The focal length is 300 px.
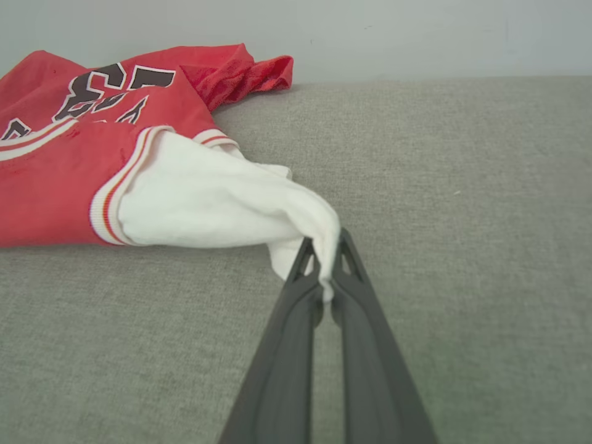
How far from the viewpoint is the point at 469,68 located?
35.6 centimetres

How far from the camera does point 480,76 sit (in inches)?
14.25

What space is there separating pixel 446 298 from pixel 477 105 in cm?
15.4

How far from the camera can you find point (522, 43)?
32.1 centimetres

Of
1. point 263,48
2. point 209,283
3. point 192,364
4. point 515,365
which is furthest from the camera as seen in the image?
point 263,48

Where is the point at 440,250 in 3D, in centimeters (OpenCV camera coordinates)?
(6.9, 1.4, 13.9)

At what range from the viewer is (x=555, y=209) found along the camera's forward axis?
141 mm

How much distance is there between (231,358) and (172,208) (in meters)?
0.07

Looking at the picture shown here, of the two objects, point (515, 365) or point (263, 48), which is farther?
point (263, 48)

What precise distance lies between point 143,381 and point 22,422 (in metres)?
0.06

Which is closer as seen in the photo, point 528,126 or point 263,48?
point 528,126

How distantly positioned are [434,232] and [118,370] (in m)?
0.16

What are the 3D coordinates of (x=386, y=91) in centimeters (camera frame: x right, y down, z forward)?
(7.1, -10.3, 23.0)

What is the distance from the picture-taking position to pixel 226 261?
155 mm

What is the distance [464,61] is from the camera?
351mm

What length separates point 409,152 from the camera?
0.593 ft

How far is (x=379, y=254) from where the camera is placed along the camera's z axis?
14.3 cm

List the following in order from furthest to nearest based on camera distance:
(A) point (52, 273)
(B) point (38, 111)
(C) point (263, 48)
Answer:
(C) point (263, 48) → (B) point (38, 111) → (A) point (52, 273)

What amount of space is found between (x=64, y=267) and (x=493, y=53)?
463 mm

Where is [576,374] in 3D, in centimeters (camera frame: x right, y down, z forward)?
(10.7, 5.9, 10.2)

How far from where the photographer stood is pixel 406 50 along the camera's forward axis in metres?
0.36

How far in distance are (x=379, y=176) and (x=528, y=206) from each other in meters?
0.08

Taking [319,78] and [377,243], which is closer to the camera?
[377,243]
